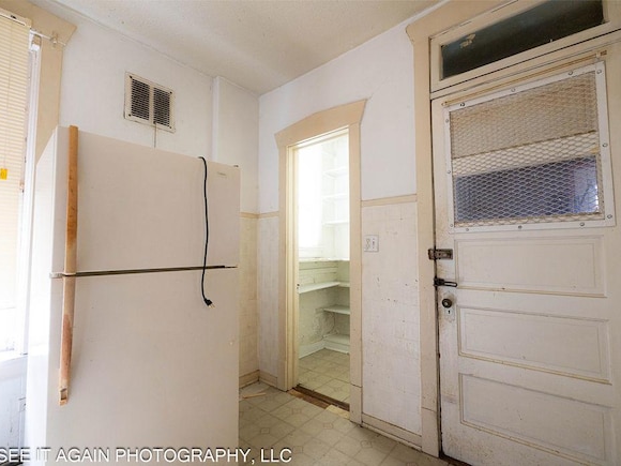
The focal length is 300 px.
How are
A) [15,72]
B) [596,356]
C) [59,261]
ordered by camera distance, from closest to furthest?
[59,261], [596,356], [15,72]

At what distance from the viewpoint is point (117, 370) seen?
1213 mm

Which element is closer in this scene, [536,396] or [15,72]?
[536,396]

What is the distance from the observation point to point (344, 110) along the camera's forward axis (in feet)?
7.48

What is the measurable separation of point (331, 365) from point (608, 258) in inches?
99.3

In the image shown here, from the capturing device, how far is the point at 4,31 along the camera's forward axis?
1.73m

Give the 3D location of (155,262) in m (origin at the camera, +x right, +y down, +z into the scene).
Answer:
(-0.67, 0.13, 1.33)

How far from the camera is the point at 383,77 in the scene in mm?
2091

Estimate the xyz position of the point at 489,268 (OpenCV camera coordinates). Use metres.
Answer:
(1.00, 0.20, 1.61)

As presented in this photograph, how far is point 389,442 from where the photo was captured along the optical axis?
189cm

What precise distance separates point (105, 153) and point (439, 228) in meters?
1.73

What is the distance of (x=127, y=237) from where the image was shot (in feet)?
4.12

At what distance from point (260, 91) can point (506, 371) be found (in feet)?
9.84

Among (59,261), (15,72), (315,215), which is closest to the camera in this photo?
(59,261)

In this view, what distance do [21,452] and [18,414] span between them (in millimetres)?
204

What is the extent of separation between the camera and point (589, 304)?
1337 millimetres

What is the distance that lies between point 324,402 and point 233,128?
2522mm

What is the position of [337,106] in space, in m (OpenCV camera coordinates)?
(0.22, -1.00, 2.34)

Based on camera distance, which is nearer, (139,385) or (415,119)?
(139,385)

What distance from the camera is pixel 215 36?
2.21 metres

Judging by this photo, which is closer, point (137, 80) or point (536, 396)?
point (536, 396)

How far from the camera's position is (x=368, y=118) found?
216 centimetres

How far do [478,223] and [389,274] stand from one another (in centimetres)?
64
